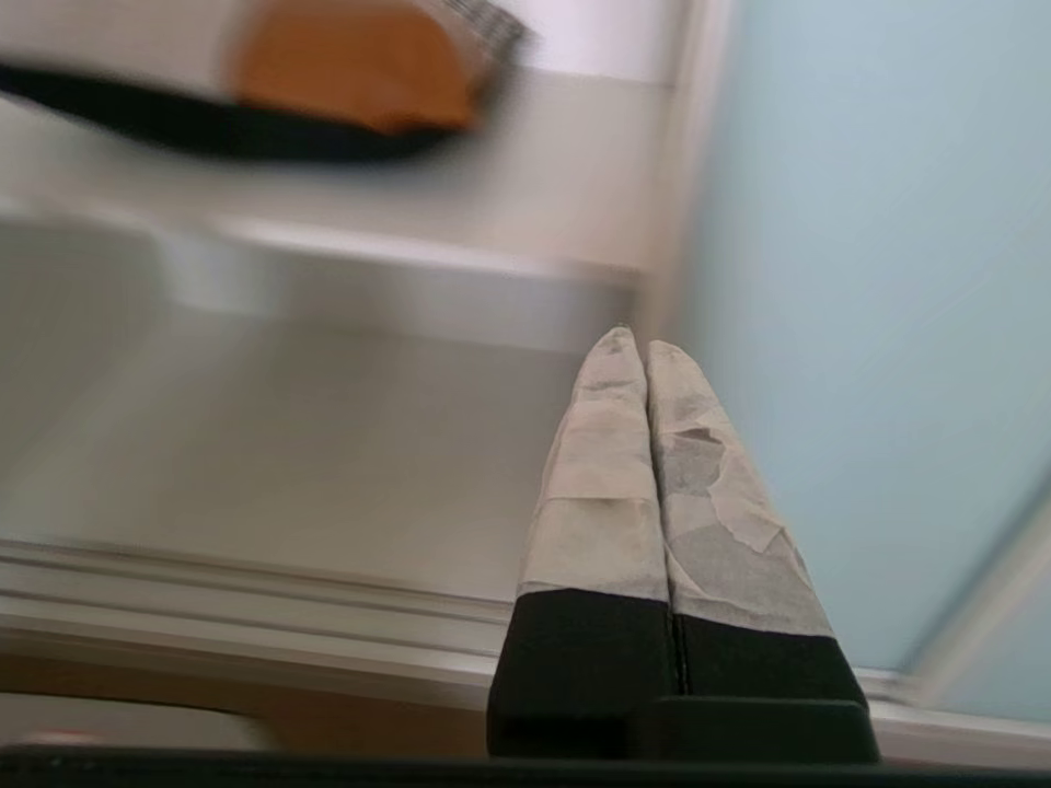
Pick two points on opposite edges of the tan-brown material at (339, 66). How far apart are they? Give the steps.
Actual span ≈ 16.8 cm
Edges: (235, 66), (474, 66)
Span in pixels = 474 − 235 = 239 px
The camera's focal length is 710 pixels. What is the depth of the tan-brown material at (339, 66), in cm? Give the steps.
Distance = focal length × actual span / span in pixels = 710 × 16.8 / 239 = 49.9 cm
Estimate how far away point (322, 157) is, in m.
0.533
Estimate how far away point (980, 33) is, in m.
0.350
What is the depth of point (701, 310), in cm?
46.8
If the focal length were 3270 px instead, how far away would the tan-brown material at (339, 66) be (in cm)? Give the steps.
Distance = focal length × actual span / span in pixels = 3270 × 16.8 / 239 = 229.9 cm
